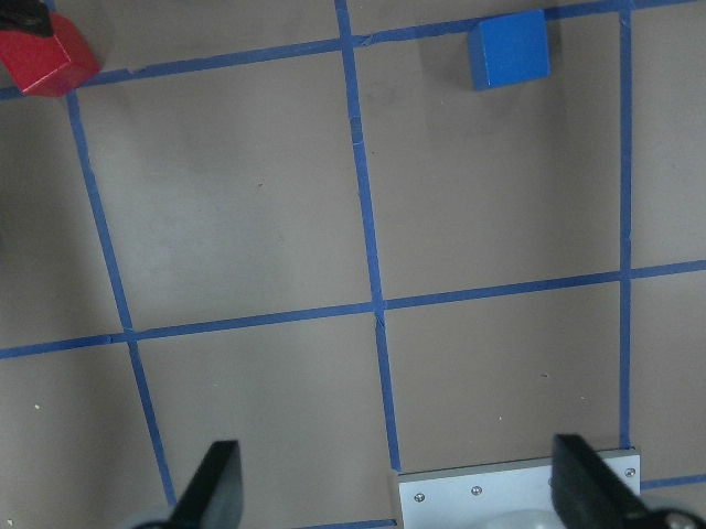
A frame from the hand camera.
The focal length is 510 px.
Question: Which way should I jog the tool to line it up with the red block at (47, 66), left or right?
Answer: left

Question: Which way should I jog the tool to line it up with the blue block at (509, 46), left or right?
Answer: right

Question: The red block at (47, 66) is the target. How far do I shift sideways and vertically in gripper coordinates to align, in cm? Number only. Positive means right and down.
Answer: (-25, -18)

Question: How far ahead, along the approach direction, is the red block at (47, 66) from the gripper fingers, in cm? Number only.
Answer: 26

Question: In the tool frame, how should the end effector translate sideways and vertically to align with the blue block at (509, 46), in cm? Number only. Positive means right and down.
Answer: (11, -20)

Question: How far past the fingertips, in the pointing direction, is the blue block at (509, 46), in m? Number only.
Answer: 0.26

